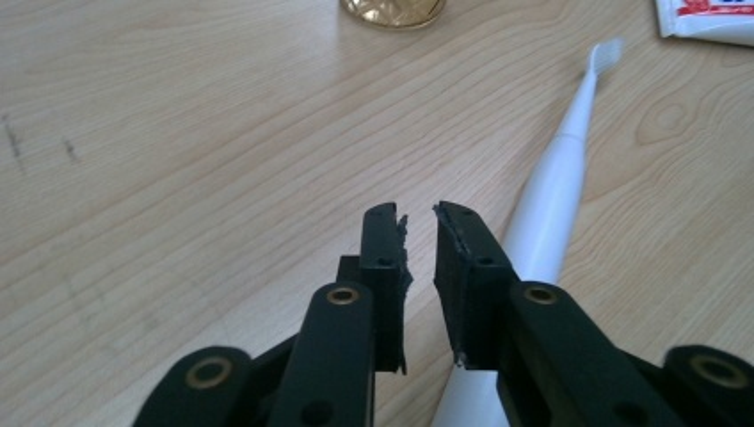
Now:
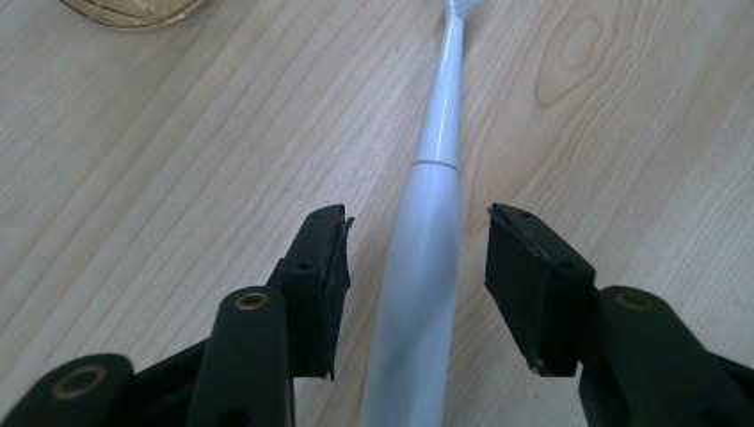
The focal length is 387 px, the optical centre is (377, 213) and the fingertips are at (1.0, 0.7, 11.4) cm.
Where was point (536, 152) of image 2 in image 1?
[633, 168]
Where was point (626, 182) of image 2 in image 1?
[699, 205]
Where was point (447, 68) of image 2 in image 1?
[582, 98]
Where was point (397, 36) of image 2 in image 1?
[546, 78]
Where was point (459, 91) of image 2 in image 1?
[589, 112]
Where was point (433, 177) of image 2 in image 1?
[570, 146]
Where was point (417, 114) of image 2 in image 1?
[552, 123]
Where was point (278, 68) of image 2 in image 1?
[463, 72]
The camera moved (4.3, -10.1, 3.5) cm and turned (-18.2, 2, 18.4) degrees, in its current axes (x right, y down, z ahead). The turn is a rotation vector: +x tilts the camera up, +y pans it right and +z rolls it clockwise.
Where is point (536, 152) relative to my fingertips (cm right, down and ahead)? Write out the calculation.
Same point in image 1: (633, 168)
Lens distortion: small
Without the rotation = (633, 168) rotated by (18.2, -2, -18.4) degrees = (595, -51)
Shift in y = -51 - 152 = -203 px
Pixels from centre = -51 - 213 = -264 px
Depth = (focal length * move down - pixels from centre * move ahead) / shift = (387 * (-10.1) - (-264) * 3.5) / (-203) = (-3908.7 - (-924)) / (-203) = -2984.7 / (-203) = 14.7 cm
Right of the camera = (x - centre x) * depth / focal length = (536 - 377) * 14.7 / 387 = 6.0 cm
Down from the camera = (y - centre y) * depth / focal length = (152 - 213) * 14.7 / 387 = -2.3 cm
From the fingertips = (right, down, depth) - fingertips = (6.0, -2.3, 14.7) - (1.0, 0.7, 11.4) = (5.0, -3.0, 3.3) cm
If I closed now, would that point be between the fingertips? no
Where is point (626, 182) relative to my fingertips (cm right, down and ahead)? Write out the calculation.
Same point in image 1: (699, 205)
Lens distortion: small
Without the rotation = (699, 205) rotated by (18.2, -2, -18.4) degrees = (668, -30)
Shift in y = -30 - 182 = -212 px
Pixels from centre = -30 - 213 = -243 px
Depth = (focal length * move down - pixels from centre * move ahead) / shift = (387 * (-10.1) - (-243) * 3.5) / (-212) = (-3908.7 - (-850.5)) / (-212) = -3058.2 / (-212) = 14.4 cm
Right of the camera = (x - centre x) * depth / focal length = (626 - 377) * 14.4 / 387 = 9.3 cm
Down from the camera = (y - centre y) * depth / focal length = (182 - 213) * 14.4 / 387 = -1.2 cm
From the fingertips = (right, down, depth) - fingertips = (9.3, -1.2, 14.4) - (1.0, 0.7, 11.4) = (8.3, -1.9, 3.0) cm
If I closed now, would that point be between the fingertips? no
